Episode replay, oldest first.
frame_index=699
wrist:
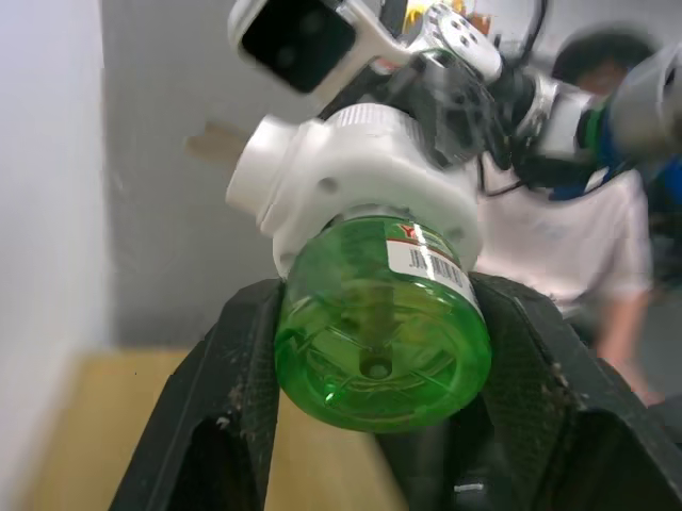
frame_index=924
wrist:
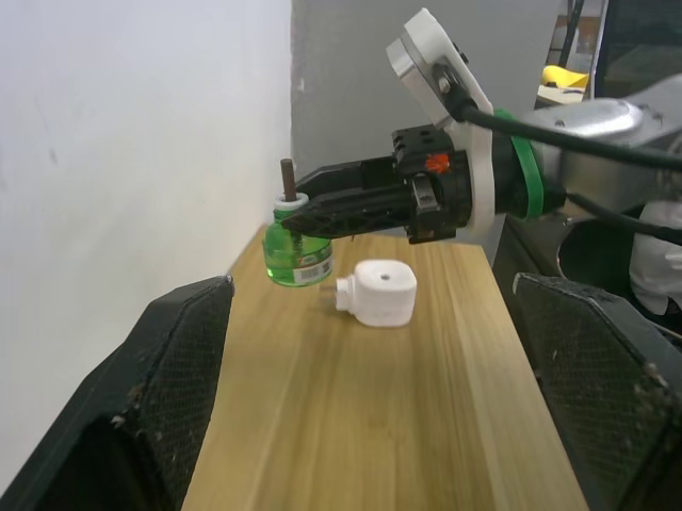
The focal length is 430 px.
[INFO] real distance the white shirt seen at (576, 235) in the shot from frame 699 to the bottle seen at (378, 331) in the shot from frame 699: 1.005 m.
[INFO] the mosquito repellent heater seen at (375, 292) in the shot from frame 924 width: 0.073 m.
